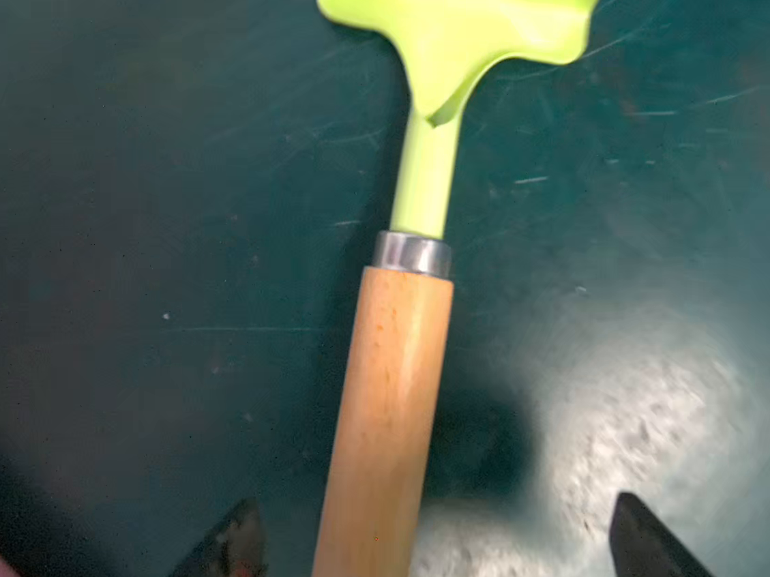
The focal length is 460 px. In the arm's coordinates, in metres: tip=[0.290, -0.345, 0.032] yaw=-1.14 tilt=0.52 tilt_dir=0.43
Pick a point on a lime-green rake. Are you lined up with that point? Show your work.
Lime-green rake: pixel (454, 13)
Where the gripper would land: (437, 444)
Error right in the picture ≈ 0.005 m
Error up in the picture ≈ 0.104 m
Picture right, in the arm's axes = (cos(yaw), sin(yaw)) = (cos(-1.14), sin(-1.14)) = (0.418, -0.909)
Picture up, in the arm's axes = (-sin(yaw), cos(yaw)) = (0.909, 0.418)
Move = error right * picture right + error up * picture up = 0.005 * (0.418, -0.909) + 0.104 * (0.909, 0.418) = (0.097, 0.039) m
New position = tip + move = (0.290, -0.345) + (0.097, 0.039) = (0.387, -0.306) m
Length of the move = sqrt(0.097^2 + 0.039^2) = 0.105 m
Lined up (within 0.02 m)? 0.105 >= 0.02, so no
